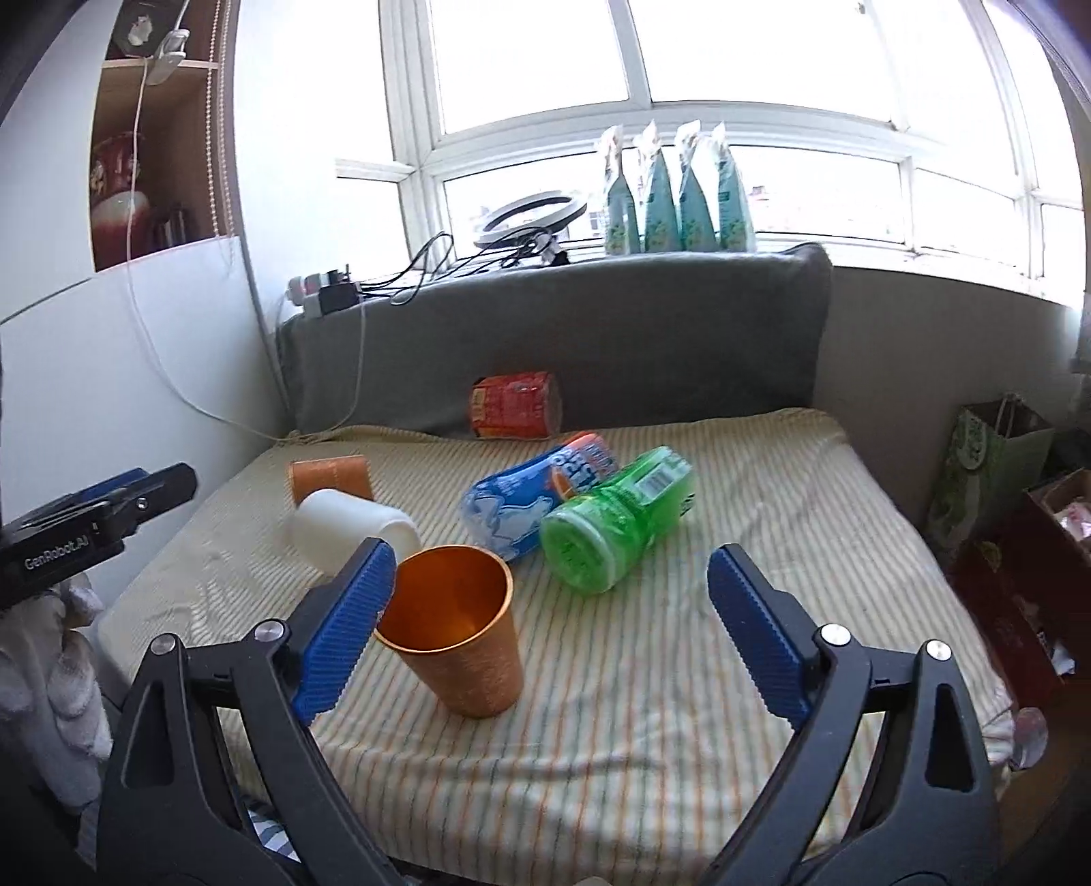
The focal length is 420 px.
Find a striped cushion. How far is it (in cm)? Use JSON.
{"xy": [682, 682], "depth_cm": 19.6}
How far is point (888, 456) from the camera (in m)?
0.479
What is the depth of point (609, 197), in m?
0.584
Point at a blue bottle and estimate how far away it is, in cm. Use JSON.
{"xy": [532, 495], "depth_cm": 30.6}
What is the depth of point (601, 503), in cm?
26.7
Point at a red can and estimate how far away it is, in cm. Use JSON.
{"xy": [517, 404], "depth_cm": 47.7}
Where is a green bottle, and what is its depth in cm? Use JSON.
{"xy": [614, 522], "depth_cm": 25.8}
